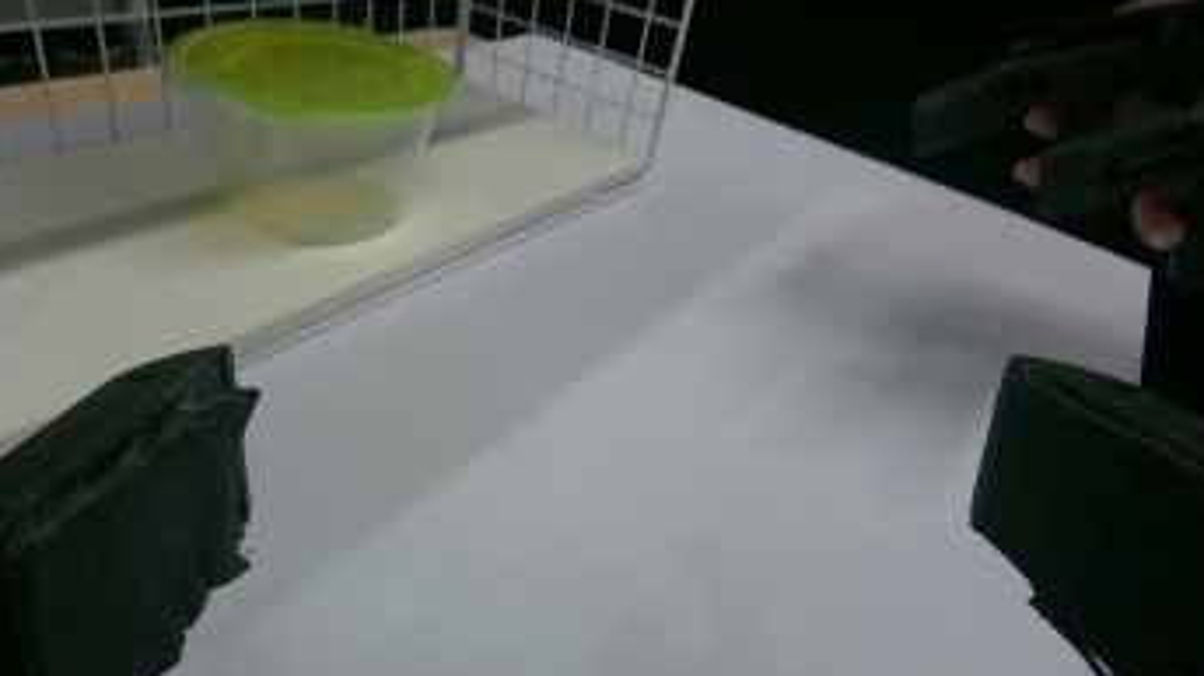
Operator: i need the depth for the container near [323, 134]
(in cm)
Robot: Approximately 26.8 cm.
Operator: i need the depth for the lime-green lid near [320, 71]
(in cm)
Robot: Approximately 31.1 cm.
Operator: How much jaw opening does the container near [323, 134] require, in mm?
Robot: Close to 82 mm.
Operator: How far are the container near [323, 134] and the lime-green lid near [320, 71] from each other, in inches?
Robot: Around 2.3 in, point to point.
